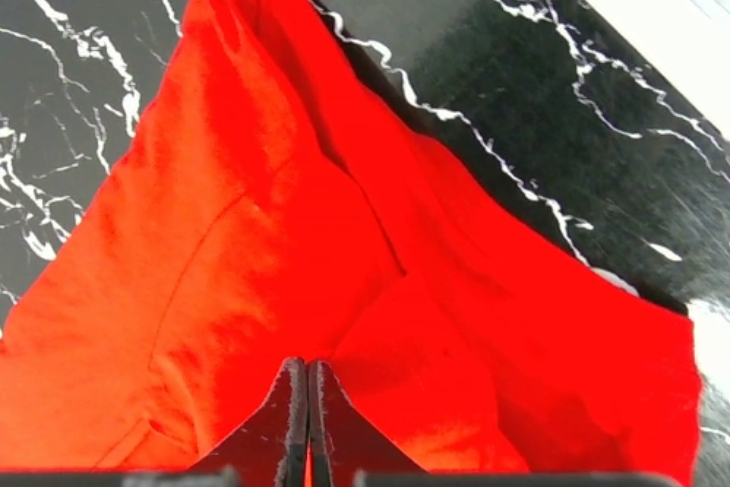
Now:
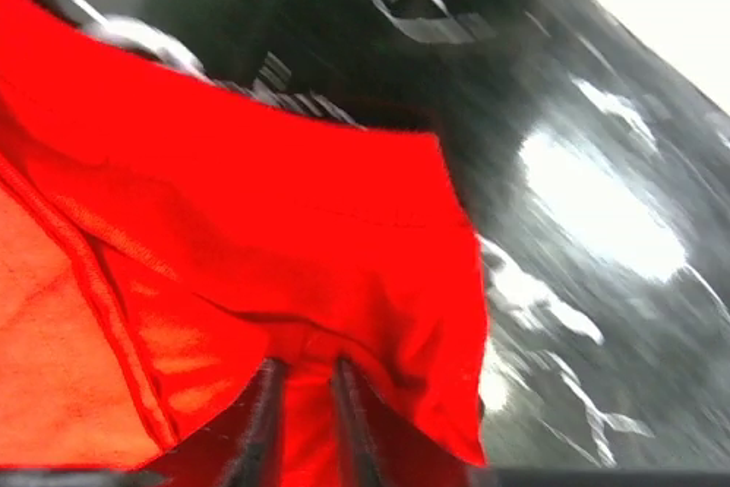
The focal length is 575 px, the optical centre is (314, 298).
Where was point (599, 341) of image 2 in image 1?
out of view
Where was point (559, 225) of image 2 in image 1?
out of view
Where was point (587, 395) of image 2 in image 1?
out of view
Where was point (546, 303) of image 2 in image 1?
out of view
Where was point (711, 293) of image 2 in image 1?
out of view
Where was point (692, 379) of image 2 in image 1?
out of view
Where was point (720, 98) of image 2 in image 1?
out of view
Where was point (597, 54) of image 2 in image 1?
out of view
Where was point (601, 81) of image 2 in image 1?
out of view
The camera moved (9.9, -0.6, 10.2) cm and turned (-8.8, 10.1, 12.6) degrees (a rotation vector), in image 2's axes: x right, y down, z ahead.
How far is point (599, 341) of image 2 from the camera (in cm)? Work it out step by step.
Match in image 1: out of view, so can't triangulate
Estimated depth ≈ 13.4 cm
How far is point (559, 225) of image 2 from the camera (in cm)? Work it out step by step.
Match in image 1: out of view, so can't triangulate
Estimated depth ≈ 12.2 cm
